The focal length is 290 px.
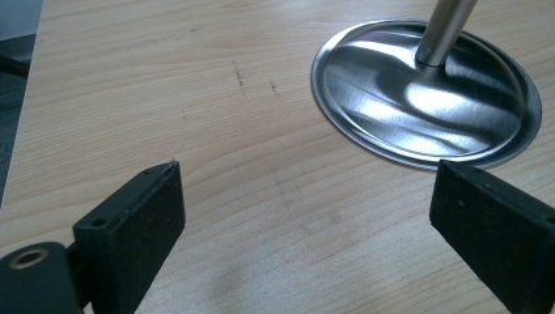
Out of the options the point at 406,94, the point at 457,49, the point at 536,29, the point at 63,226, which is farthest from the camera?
the point at 536,29

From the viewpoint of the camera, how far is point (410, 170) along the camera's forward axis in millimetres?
158

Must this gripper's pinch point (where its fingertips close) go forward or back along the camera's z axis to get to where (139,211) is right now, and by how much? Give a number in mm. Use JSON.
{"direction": "back", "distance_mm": 45}

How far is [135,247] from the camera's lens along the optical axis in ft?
0.22

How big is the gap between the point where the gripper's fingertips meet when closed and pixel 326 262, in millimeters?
48

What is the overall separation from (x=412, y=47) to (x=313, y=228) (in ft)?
0.51

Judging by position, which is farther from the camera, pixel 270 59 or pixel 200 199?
pixel 270 59

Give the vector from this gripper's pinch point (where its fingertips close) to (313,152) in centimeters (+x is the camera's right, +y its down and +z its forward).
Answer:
(1.1, -1.0, 5.4)

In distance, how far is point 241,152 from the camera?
0.557 ft

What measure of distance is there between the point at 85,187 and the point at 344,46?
0.20 metres

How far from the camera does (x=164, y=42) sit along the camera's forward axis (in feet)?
0.76

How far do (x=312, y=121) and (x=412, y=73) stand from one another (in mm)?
76

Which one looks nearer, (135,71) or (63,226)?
(63,226)

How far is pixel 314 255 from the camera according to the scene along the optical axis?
13.5 cm

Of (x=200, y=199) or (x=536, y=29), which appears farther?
(x=536, y=29)

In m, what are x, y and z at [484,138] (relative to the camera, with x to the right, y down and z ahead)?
(0.120, -0.011, 0.164)

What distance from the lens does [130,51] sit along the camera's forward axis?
0.23 meters

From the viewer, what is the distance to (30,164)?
0.17 meters

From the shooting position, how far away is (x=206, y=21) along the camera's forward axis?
247mm

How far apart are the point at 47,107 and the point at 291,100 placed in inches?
6.67

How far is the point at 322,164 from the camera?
6.41 inches

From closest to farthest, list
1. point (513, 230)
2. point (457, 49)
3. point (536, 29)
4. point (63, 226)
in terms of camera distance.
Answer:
point (513, 230)
point (63, 226)
point (457, 49)
point (536, 29)

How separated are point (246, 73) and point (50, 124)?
0.14 meters

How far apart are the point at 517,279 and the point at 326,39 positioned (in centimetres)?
20.4

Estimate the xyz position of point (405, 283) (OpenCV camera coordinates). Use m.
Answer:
(0.057, 0.057, 0.126)

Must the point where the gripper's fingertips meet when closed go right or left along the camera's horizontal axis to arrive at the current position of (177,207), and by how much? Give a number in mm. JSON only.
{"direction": "left", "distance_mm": 41}

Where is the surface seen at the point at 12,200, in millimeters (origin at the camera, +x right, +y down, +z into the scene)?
(-148, 24, 158)
